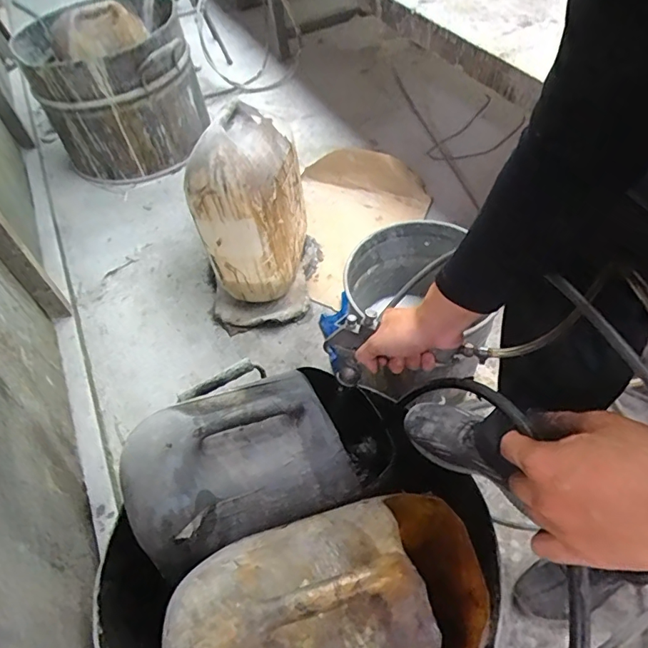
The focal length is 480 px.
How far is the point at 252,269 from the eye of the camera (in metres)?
1.184

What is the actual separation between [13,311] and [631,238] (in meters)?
1.145

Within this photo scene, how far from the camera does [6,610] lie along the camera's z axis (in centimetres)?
60.3

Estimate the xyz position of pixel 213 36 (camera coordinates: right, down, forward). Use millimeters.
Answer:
(-545, -1413, 2333)

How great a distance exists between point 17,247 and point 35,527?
0.647 meters

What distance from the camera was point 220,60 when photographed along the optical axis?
2.289m

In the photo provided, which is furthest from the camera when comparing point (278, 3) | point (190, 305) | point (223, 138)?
point (278, 3)

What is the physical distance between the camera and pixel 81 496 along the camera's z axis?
3.210ft

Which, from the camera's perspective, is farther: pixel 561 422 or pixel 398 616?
pixel 398 616

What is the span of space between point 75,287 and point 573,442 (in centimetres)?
151.5

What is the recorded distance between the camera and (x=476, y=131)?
175.6cm

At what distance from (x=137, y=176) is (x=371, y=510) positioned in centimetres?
171.8

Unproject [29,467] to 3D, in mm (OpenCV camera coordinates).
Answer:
(-508, 247, 820)

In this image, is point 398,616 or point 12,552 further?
point 12,552

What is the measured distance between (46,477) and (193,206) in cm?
61.5

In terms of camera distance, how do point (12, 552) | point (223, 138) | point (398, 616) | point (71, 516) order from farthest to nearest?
point (223, 138), point (71, 516), point (12, 552), point (398, 616)

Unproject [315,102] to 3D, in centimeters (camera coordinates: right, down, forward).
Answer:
(-4.1, -102.6, 220.0)

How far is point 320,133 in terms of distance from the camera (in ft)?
6.681

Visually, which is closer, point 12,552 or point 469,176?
point 12,552

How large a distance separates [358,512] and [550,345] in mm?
288

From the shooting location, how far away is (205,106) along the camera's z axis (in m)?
1.955

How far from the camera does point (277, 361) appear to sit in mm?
1255

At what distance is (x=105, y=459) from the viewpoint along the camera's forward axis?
1.083 metres
